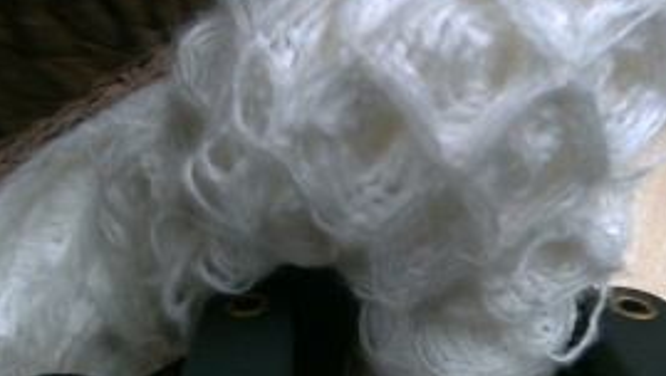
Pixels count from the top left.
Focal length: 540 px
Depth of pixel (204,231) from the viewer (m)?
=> 0.073 m
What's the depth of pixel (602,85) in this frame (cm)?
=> 5.6 cm
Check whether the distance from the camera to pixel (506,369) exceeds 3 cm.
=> yes
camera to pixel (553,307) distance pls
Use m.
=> 0.066 m
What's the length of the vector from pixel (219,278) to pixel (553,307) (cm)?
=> 4.5 cm
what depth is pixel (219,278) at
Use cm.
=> 7.7 cm
